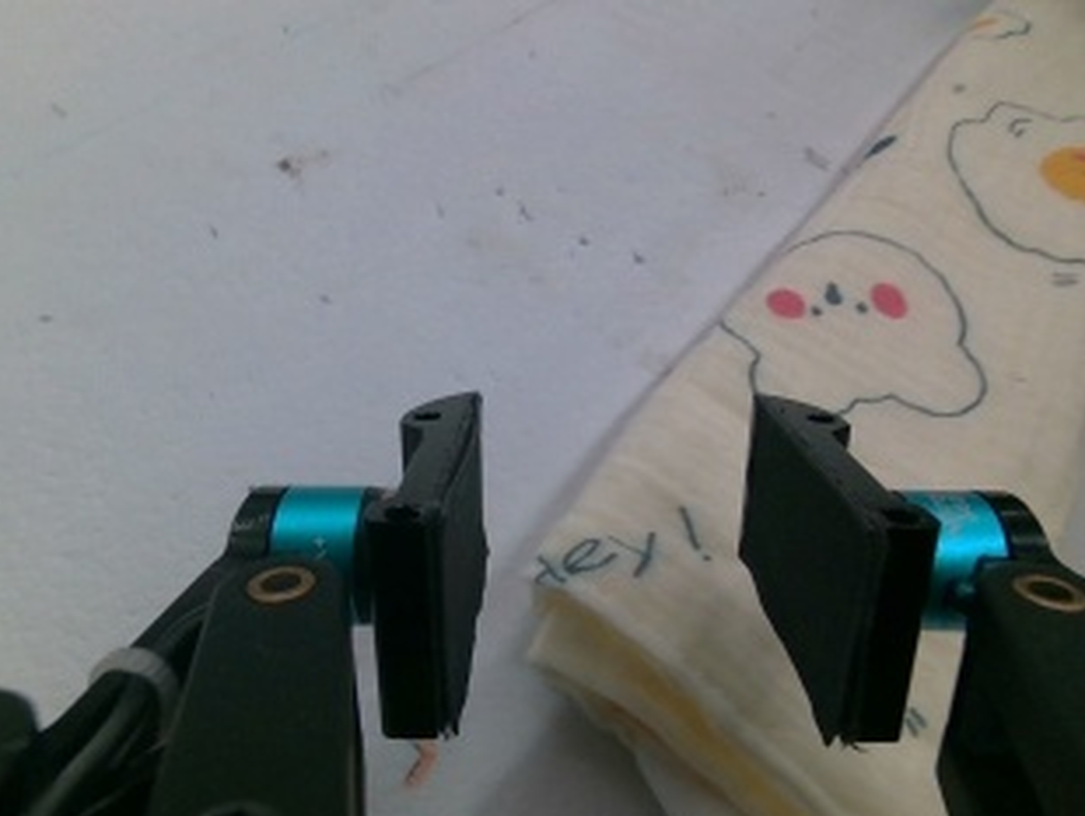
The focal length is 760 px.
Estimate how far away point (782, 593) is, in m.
0.089
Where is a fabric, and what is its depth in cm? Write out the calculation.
Pixel: (925, 320)
Edge pixels: (711, 331), (1071, 467)
Size in the image = √((1071 − 711)² + (467 − 331)²) = 385 px
Real size ≈ 7.4 cm
Depth = focal length × real size / size in the image = 760 × 7.4 / 385 = 14.6 cm
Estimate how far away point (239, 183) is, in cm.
18.1
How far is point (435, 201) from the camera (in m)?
0.187
